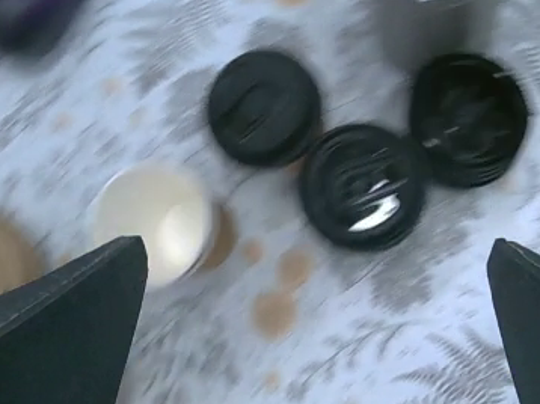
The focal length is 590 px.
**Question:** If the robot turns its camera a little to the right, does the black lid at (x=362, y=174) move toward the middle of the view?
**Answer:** yes

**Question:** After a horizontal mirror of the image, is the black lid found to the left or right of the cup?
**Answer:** left

